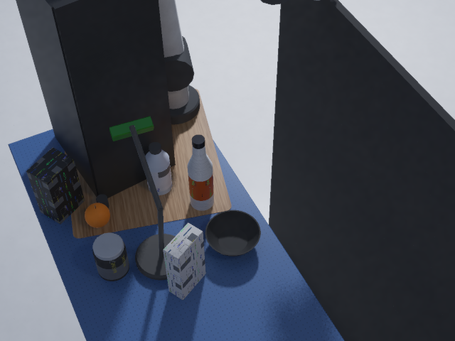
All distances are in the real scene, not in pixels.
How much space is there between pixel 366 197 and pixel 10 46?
2.344m

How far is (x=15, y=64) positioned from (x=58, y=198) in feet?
6.742

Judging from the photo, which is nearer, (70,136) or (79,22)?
(79,22)

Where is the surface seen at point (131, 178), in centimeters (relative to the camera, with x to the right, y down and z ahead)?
(-24.4, 2.1, 182.2)

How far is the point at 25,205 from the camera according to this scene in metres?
2.998

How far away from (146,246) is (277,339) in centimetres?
38.2

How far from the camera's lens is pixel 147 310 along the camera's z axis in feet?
5.297

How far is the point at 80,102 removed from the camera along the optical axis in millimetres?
1552

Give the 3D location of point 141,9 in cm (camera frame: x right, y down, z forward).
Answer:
(-17.6, -33.1, 147.8)

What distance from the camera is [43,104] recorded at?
11.094ft

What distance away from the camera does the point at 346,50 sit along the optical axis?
180.0 centimetres

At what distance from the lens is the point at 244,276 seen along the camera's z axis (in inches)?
65.70

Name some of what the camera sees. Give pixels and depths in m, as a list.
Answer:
- bowl [232, 233]: 1.743 m

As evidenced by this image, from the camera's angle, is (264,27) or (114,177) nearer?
(114,177)

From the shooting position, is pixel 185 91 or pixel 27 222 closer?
pixel 185 91

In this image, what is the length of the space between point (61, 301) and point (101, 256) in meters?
1.206

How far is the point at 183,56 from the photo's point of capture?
1843mm

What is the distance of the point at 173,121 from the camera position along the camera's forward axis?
6.456 ft
